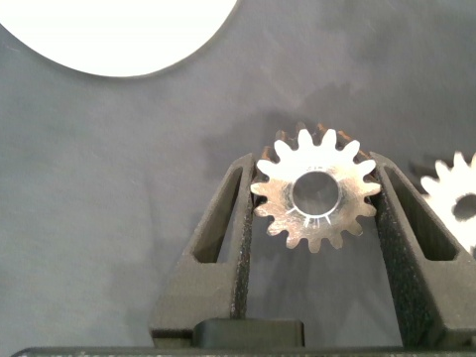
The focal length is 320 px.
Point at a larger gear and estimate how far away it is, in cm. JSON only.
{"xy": [327, 160], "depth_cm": 9.9}
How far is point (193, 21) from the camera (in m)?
0.163
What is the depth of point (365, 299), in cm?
18.9
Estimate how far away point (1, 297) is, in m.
0.186
